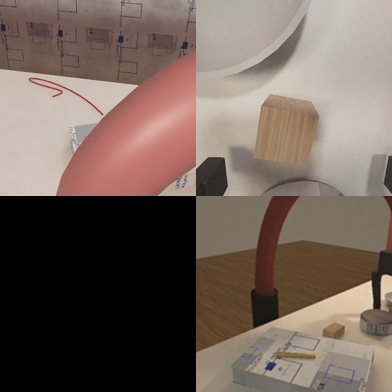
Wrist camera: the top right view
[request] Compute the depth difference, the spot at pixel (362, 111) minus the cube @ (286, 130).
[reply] 2.7 centimetres
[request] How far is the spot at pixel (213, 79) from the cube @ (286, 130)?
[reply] 5.7 centimetres
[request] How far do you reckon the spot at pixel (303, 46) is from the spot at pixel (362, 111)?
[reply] 5.8 centimetres
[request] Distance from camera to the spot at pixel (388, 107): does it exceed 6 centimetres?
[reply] Yes
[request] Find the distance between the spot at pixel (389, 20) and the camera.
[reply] 8.0 centimetres
